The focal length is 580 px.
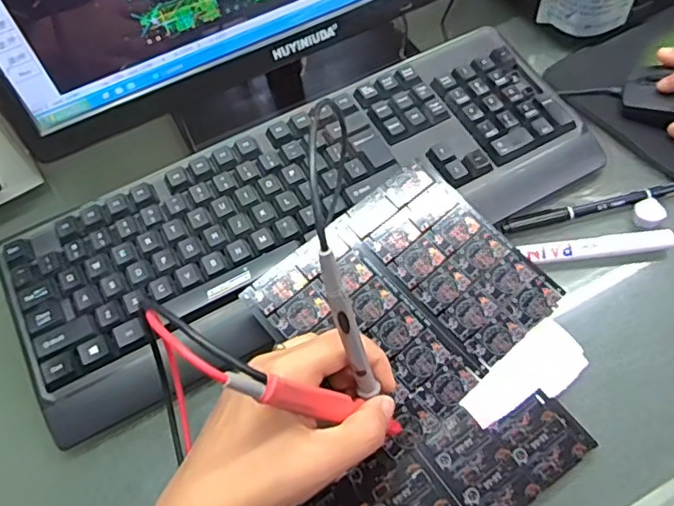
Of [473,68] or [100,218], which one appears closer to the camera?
[100,218]

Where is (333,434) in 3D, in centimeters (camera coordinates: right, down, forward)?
(-0.2, 8.9, 28.8)

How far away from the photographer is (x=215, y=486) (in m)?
0.277

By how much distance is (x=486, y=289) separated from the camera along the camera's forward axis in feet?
1.297

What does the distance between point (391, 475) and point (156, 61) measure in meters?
0.326

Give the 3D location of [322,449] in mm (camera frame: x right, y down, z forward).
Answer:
(-7, 95, 283)

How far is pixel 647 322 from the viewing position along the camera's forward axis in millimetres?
391

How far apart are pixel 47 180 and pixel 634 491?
1.639ft

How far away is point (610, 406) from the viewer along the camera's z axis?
0.365 meters

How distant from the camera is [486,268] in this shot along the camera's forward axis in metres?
0.403

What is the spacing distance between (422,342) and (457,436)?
61 mm

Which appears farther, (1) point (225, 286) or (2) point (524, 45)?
(2) point (524, 45)

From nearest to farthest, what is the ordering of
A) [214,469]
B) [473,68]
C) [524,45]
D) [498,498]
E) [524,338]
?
[214,469], [498,498], [524,338], [473,68], [524,45]

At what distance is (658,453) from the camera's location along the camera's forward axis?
35.0cm

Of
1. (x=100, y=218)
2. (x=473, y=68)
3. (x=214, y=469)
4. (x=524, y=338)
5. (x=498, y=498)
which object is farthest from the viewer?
(x=473, y=68)

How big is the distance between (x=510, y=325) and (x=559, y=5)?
0.309 meters

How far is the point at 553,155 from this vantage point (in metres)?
0.456

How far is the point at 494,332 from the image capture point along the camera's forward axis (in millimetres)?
383

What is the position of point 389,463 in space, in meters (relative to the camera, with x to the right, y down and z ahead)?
(0.031, 0.124, 0.346)

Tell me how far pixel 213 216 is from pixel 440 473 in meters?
0.231

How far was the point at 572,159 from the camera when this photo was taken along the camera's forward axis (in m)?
0.460

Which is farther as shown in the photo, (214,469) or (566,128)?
(566,128)

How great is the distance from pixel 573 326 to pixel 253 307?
0.214 meters
